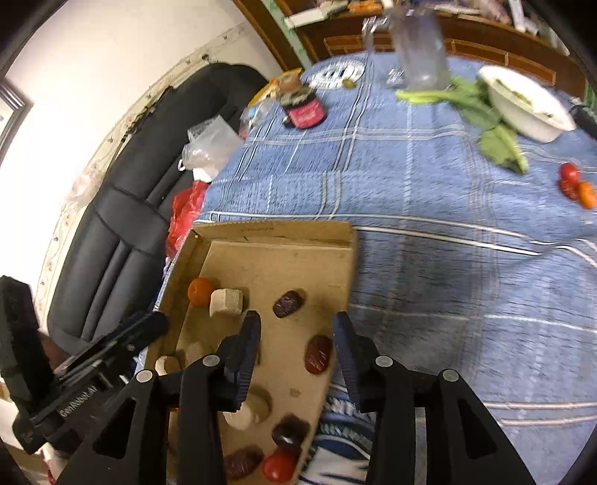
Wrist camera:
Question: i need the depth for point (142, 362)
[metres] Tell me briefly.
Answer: Depth: 0.245 m.

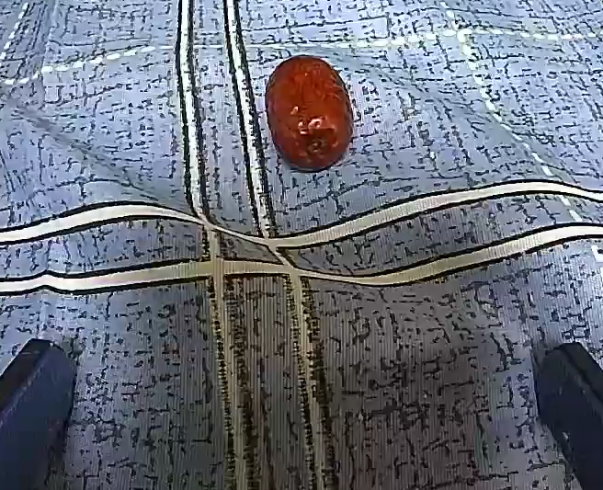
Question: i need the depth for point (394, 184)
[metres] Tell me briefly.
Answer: Depth: 0.133 m.

